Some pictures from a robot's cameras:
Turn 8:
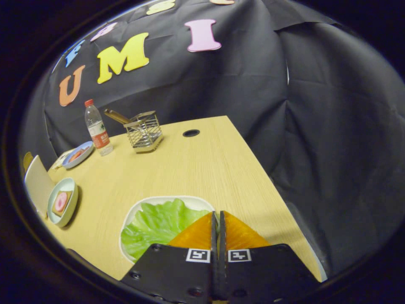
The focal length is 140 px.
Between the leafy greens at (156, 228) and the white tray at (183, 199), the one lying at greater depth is the white tray.
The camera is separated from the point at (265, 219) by 5.6 inches.
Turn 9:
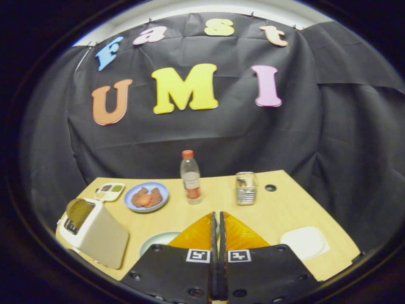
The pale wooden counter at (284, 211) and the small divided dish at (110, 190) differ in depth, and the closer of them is the pale wooden counter.
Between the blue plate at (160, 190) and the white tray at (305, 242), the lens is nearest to the white tray.
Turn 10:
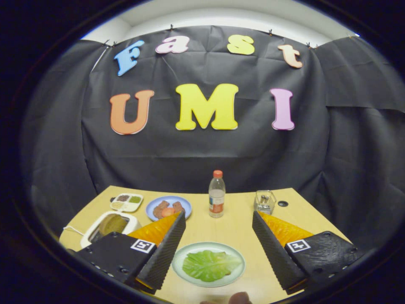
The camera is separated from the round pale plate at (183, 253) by 11.5 inches.
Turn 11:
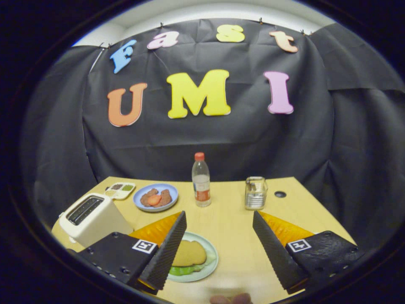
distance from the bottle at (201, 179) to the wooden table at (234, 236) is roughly 9.5 inches
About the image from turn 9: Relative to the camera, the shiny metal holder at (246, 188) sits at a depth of 18.0 inches.
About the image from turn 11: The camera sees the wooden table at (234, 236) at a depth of 12.4 inches.
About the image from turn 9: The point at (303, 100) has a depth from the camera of 24.8 inches.
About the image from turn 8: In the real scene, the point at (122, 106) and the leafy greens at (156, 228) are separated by 28.7 inches, point to point.
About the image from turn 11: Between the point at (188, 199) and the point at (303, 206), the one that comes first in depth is the point at (303, 206).
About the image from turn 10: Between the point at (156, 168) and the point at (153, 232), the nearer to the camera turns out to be the point at (153, 232).
